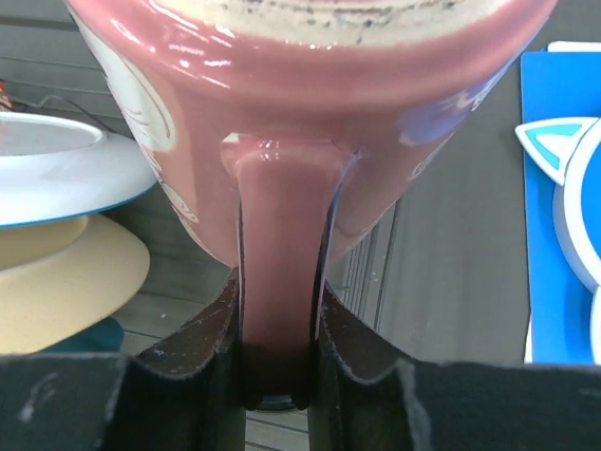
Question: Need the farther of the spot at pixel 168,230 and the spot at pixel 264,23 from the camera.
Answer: the spot at pixel 168,230

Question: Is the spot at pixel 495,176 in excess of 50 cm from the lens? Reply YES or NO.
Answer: NO

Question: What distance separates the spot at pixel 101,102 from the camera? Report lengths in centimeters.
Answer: 36.5 cm

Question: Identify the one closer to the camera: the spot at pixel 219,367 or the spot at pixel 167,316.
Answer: the spot at pixel 219,367

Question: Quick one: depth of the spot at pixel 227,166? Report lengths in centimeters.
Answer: 7.5 cm

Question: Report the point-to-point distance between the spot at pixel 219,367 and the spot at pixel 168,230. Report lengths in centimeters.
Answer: 28.4 cm

